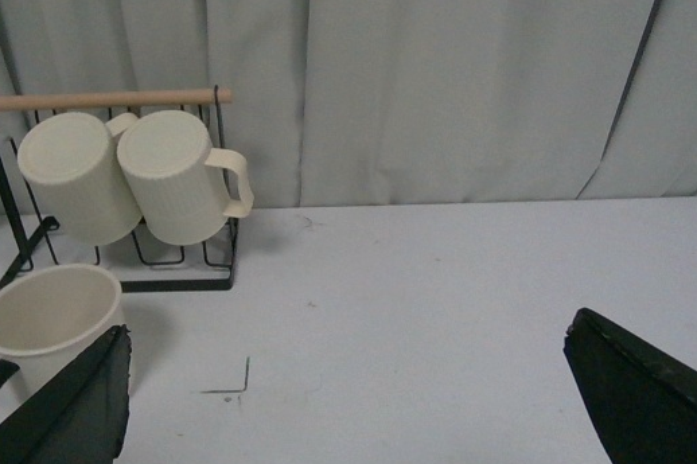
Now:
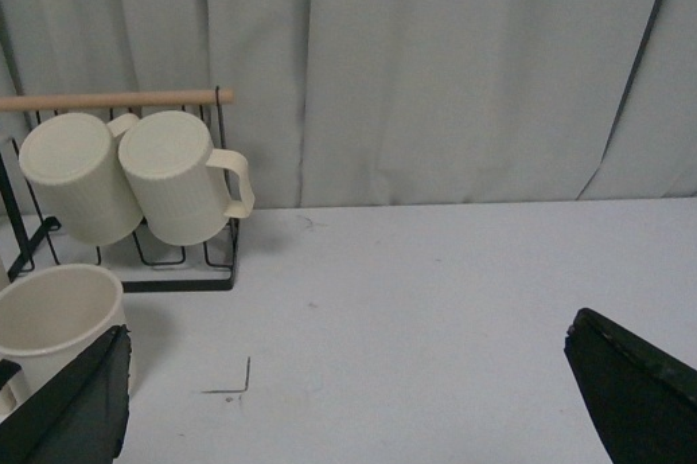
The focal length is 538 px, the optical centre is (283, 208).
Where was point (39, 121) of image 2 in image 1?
[38, 121]
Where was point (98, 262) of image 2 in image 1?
[97, 262]
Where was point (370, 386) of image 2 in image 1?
[370, 386]
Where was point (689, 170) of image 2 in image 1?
[689, 169]
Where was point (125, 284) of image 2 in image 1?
[124, 284]
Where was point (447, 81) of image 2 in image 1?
[446, 80]
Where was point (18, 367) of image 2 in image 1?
[16, 367]
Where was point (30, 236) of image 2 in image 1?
[29, 235]
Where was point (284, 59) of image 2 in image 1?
[283, 59]
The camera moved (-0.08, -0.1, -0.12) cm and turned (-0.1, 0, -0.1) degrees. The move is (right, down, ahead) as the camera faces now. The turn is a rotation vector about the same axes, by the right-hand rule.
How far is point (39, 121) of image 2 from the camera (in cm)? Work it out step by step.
Same point in image 1: (38, 121)
Lens distortion: small
Corrected for the turn = (38, 121) rotated by (0.1, 0, 0.1) degrees = (38, 120)
Shift in x = 38 - 39 = -1 px, too small to triangulate
Depth ≈ 50.7 cm
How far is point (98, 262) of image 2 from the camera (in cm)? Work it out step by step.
Same point in image 1: (97, 262)
Lens distortion: small
Corrected for the turn = (97, 262) rotated by (0.1, 0, 0.1) degrees = (97, 261)
Shift in x = 97 - 98 = -1 px, too small to triangulate
Depth ≈ 54.5 cm
